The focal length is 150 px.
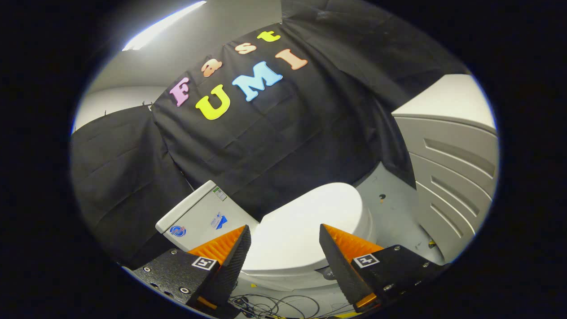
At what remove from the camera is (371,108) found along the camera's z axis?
2.958ft

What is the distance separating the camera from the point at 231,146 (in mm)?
1120

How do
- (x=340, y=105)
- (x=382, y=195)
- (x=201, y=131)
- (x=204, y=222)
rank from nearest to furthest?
(x=204, y=222), (x=382, y=195), (x=340, y=105), (x=201, y=131)

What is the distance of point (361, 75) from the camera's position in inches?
28.62

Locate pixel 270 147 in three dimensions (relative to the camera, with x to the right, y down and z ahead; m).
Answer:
(-0.097, -0.100, 1.091)

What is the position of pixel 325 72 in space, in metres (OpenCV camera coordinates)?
(0.340, -0.837, 0.977)

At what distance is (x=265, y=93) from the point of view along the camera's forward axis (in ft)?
3.470

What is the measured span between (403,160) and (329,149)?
0.576 meters

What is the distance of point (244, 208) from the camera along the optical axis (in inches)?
45.25

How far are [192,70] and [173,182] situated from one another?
140.9 cm

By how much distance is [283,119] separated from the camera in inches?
41.84

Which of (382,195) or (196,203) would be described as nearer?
(196,203)

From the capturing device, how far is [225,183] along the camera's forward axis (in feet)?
3.717

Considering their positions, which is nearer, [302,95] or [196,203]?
[196,203]

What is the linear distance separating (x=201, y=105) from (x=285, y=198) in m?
1.218

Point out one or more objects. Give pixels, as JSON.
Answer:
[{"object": "toilet", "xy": [305, 231]}]

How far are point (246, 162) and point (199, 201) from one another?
2.248 feet

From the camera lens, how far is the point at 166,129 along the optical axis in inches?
43.85
